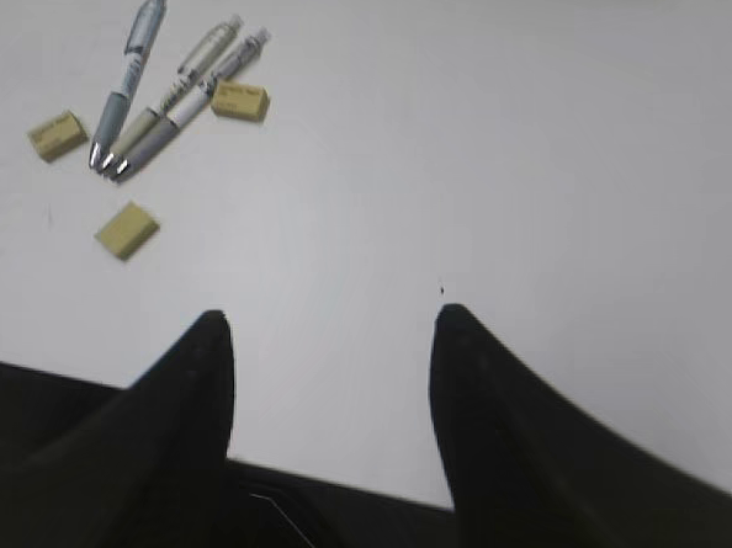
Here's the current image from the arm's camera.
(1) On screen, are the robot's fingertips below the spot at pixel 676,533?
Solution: No.
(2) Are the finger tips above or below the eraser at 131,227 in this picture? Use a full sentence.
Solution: In the picture, the finger tips are below the eraser at 131,227.
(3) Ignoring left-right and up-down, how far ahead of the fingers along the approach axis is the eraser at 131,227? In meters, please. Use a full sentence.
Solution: Looking down the gripper's axis, the fingertips are behind the eraser at 131,227 by 0.233 m.
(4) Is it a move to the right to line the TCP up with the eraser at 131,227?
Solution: no
